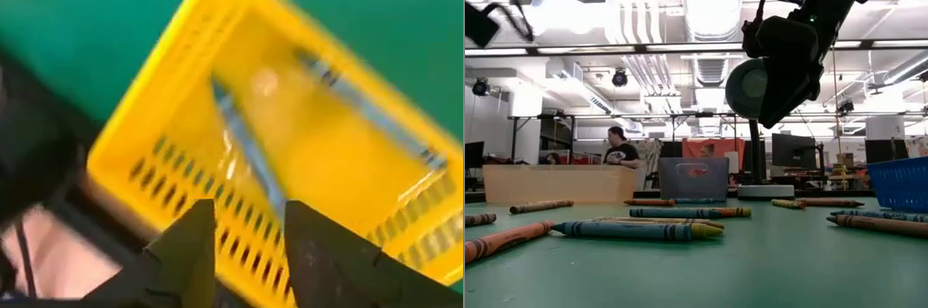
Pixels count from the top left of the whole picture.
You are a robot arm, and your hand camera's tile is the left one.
Does the TCP fall short of the yellow perforated plastic basket located at (186, 189) after 0.043 m along its heading?
Answer: Yes
Does the yellow perforated plastic basket located at (186, 189) lie on the left-hand or right-hand side of the gripper? Reply in plain English.
Answer: I'm going with left.
